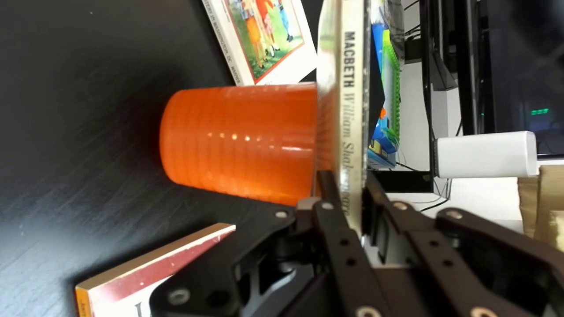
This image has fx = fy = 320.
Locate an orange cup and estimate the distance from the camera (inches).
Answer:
(x=242, y=140), 6.9 inches
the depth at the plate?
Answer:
I don't see a plate.
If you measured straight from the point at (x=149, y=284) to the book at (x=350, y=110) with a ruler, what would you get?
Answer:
The vector from the point at (x=149, y=284) to the book at (x=350, y=110) has a length of 5.8 inches.
